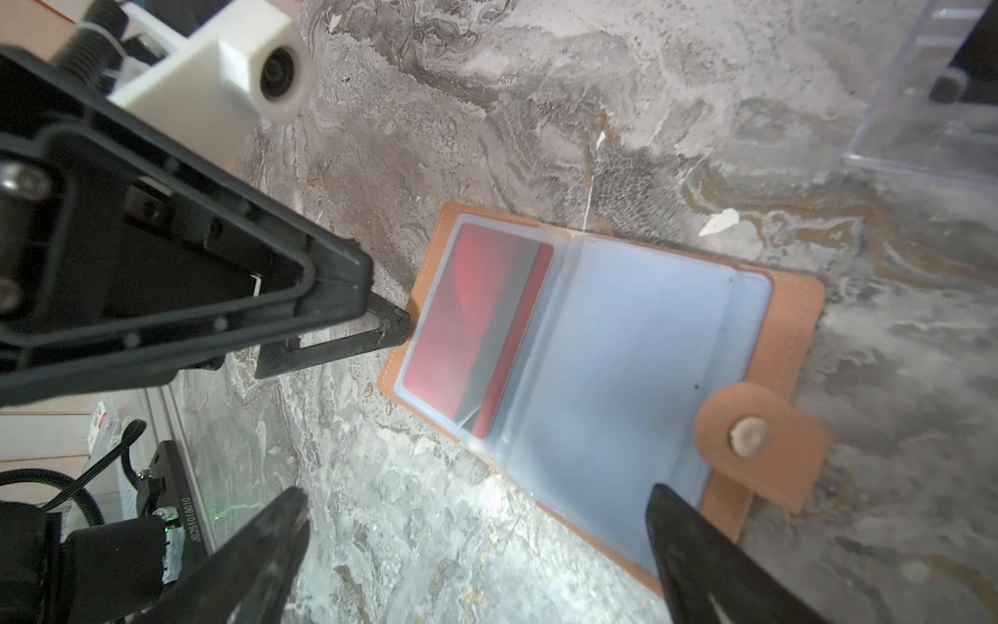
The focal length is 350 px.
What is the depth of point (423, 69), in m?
0.244
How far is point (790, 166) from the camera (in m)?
0.119
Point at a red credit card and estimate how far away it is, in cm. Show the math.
Position in the image: (476, 319)
Edges: (441, 413), (508, 232)
Size in the image = √((508 − 441)² + (413 − 232)²) = 193 px
Physical size ≈ 8.5 cm
Depth = focal length × physical size / size in the image = 350 × 8.5 / 193 = 15.4 cm
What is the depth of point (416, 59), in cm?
25.0
